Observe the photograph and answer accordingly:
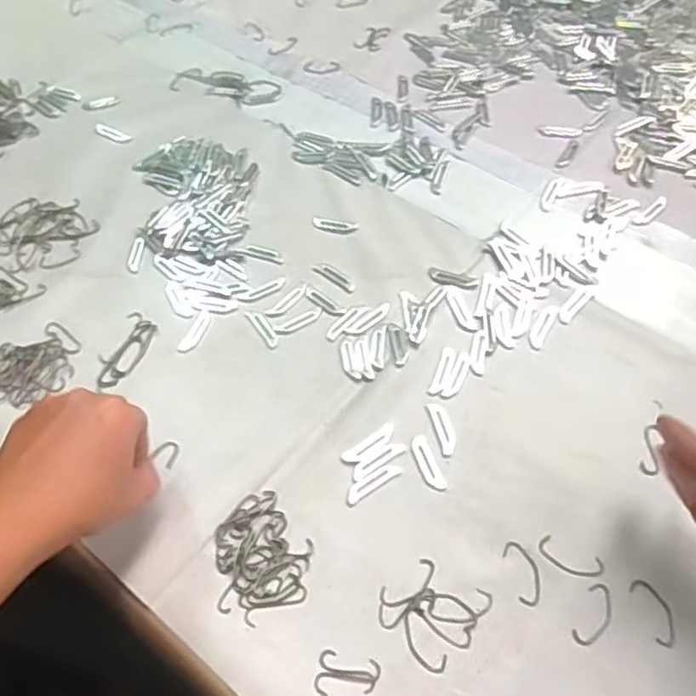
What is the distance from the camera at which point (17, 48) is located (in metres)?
0.747

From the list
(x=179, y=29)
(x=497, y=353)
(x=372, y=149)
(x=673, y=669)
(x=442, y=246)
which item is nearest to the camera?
(x=673, y=669)

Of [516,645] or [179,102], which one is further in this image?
[179,102]

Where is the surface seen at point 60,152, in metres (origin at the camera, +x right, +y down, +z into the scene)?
(-0.282, -0.192, 0.644)

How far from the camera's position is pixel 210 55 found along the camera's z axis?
72.2 cm

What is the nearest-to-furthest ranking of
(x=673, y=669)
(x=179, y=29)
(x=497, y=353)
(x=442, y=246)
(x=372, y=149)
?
(x=673, y=669) → (x=497, y=353) → (x=442, y=246) → (x=372, y=149) → (x=179, y=29)

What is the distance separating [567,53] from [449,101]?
0.142m

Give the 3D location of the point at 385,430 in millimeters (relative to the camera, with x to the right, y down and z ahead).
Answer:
(26, 58, 462)

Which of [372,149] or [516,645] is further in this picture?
[372,149]

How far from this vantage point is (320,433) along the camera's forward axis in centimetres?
46.5

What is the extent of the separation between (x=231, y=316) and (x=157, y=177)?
0.596 ft

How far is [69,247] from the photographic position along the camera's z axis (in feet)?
1.900

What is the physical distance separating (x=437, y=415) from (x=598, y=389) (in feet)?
0.385

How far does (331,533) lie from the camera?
1.394 ft

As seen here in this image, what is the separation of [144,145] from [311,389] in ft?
1.074

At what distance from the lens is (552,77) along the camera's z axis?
662mm

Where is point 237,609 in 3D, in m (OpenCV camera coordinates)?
(-0.068, 0.161, 0.403)

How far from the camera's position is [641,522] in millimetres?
417

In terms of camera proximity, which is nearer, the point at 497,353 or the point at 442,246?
the point at 497,353

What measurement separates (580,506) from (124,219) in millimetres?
444

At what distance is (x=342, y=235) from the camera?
56.7cm

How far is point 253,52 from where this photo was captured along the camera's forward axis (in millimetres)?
719

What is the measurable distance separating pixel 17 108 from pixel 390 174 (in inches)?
15.94
